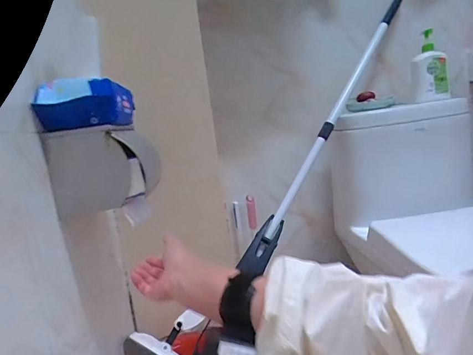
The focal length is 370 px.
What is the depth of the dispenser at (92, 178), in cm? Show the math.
Opposite edges: (49, 178), (159, 157)
True size ≈ 18.8 cm
Apparent size = sqrt((159 - 49)^2 + (178 - 157)^2) = 112 px
Distance from the camera = focal length * true size / apparent size = 370 * 18.8 / 112 = 62.1 cm
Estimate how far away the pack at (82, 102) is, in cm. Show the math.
Opposite edges: (31, 107), (133, 98)
True size ≈ 16.6 cm
Apparent size = sqrt((133 - 31)^2 + (107 - 98)^2) = 102 px
Distance from the camera = focal length * true size / apparent size = 370 * 16.6 / 102 = 60.2 cm
